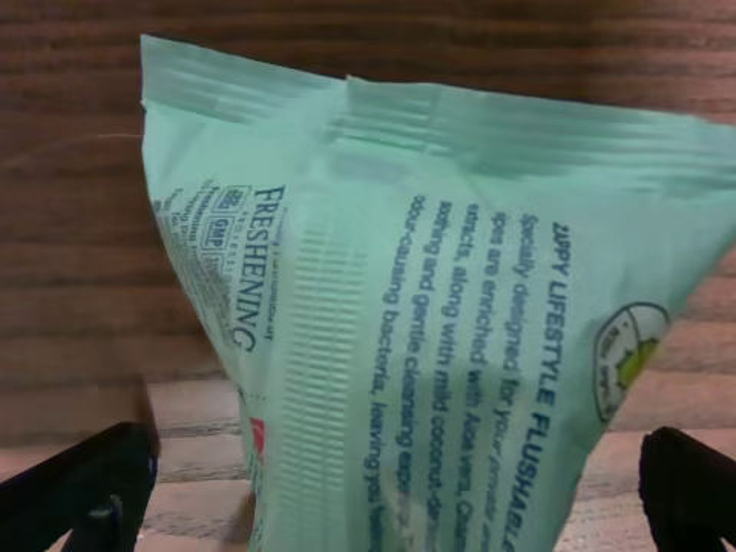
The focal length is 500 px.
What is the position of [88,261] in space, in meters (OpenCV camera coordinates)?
(-0.050, -0.003, 0.092)

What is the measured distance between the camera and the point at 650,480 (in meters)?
0.089

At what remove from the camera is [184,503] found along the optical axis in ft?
0.366

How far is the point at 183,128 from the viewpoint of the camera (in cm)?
7.8

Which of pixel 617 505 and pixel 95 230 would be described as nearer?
pixel 95 230

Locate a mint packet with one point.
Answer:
(437, 276)

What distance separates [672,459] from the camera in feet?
0.264

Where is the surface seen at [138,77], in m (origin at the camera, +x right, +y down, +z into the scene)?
(-0.037, -0.032, 0.083)

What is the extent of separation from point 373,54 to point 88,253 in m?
0.062

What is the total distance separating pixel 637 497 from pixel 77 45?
154 mm

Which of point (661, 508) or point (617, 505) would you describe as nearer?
point (661, 508)

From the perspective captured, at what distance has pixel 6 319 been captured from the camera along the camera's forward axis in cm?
9.5

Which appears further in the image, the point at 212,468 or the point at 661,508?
the point at 212,468

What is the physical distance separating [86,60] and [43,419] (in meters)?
0.069

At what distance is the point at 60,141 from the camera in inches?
3.36

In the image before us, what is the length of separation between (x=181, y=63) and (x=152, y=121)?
10 millimetres

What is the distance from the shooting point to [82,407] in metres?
0.102

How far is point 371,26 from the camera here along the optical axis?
8.3 centimetres
